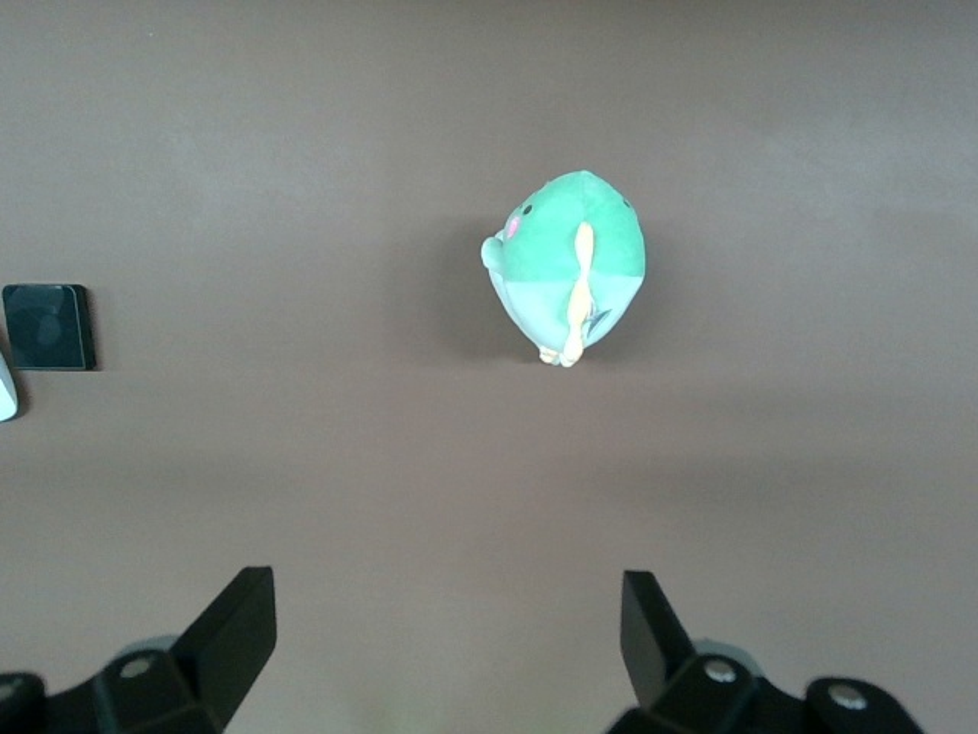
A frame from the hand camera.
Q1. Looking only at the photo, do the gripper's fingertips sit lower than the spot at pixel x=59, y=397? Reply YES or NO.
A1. YES.

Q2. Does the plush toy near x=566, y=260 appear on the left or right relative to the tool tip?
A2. Right.

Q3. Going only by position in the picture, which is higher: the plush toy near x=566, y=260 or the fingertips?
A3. The plush toy near x=566, y=260.

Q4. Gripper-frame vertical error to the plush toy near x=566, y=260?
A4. Up by 10.4 cm.

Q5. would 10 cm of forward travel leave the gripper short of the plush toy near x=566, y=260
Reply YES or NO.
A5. YES.

